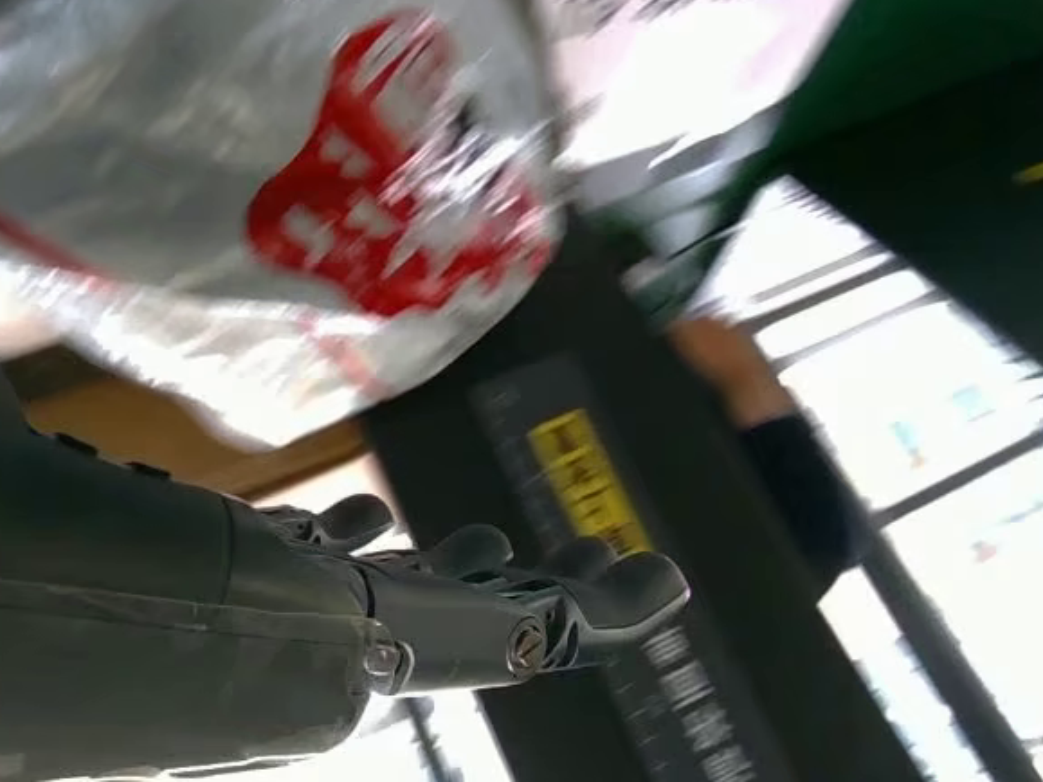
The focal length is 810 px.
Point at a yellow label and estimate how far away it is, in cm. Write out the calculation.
Location: (564, 444)
Opposite edges: (560, 504), (616, 476)
Span in pixels = √((616 - 560)² + (504 - 476)²) = 63 px
True span ≈ 2.7 cm
Depth = focal length · true span / span in pixels = 810 · 2.7 / 63 = 34.7 cm
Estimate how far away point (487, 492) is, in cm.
33.8
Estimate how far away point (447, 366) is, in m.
0.357
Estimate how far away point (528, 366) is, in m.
0.358
